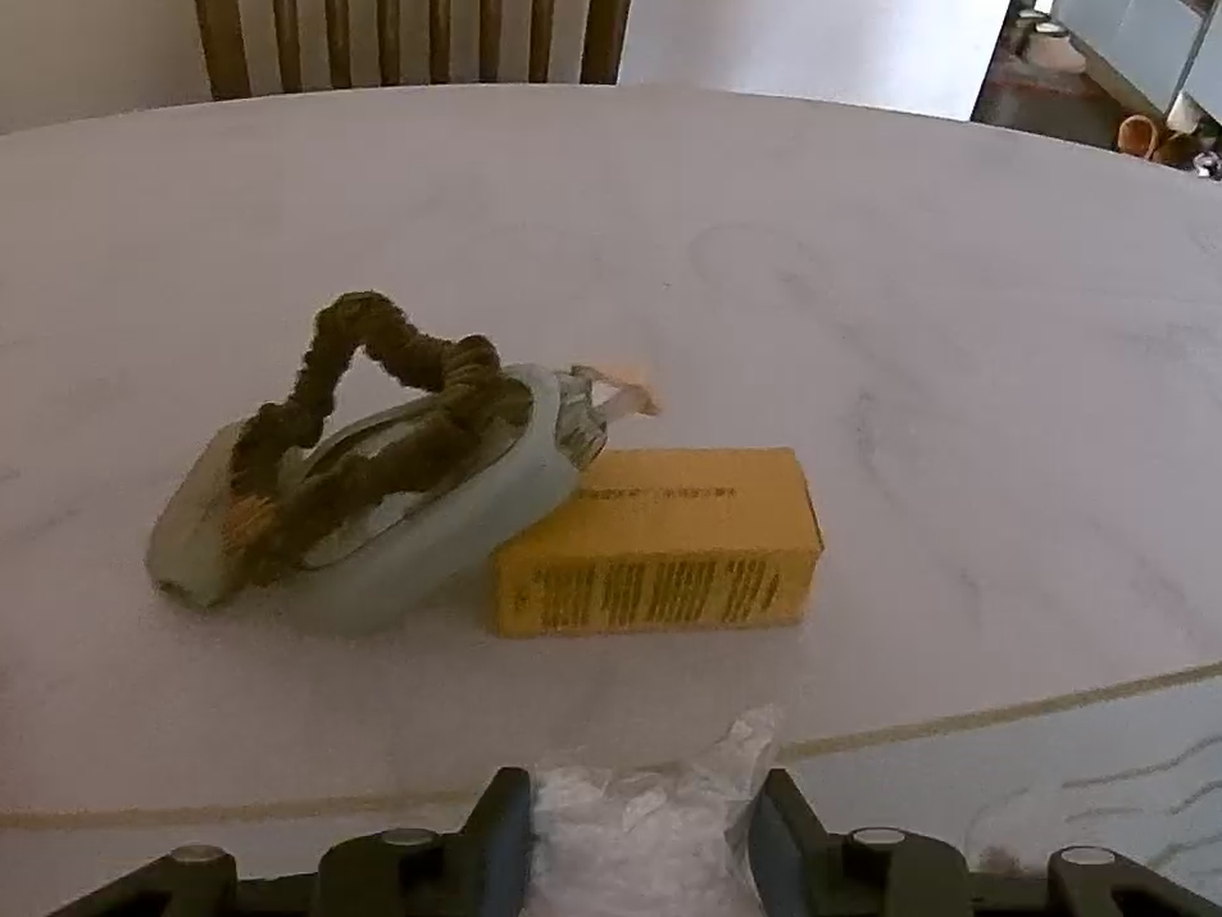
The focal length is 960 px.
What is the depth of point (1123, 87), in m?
2.209
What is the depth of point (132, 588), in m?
0.213
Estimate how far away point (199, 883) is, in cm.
8.9
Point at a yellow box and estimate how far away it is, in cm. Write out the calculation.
Position in the image: (668, 538)
Edge pixels: (505, 545), (819, 533)
Apparent span = sqrt((819 - 505)**2 + (545 - 533)**2) = 314 px
True span ~ 6.8 cm
Depth = focal length * true span / apparent span = 960 * 6.8 / 314 = 20.8 cm
